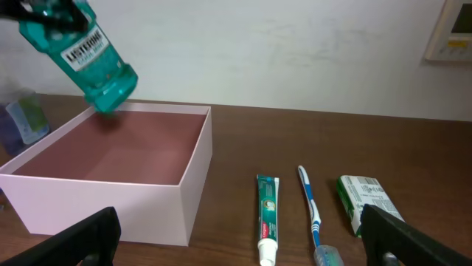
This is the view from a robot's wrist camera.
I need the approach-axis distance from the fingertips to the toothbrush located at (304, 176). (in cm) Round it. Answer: About 24 centimeters
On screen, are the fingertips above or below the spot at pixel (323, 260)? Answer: Above
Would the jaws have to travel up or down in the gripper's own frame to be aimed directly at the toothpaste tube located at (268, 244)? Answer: Down
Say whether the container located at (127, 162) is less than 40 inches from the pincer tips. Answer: Yes
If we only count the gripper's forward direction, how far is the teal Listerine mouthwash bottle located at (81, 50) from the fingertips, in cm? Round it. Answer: About 22 centimeters
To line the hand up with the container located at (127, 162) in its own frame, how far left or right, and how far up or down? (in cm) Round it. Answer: 18 centimeters left, then 15 centimeters down
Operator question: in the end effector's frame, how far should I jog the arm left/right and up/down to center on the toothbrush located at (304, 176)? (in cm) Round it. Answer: 11 centimeters right, then 14 centimeters down
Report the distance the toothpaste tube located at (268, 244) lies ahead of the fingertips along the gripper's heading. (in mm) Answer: About 112 millimeters
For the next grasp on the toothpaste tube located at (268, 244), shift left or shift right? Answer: Right
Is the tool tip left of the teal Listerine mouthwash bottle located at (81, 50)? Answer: No
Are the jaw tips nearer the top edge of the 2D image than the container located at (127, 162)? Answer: No
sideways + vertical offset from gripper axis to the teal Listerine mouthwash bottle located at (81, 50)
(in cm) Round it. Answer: 18 centimeters left, then 4 centimeters up
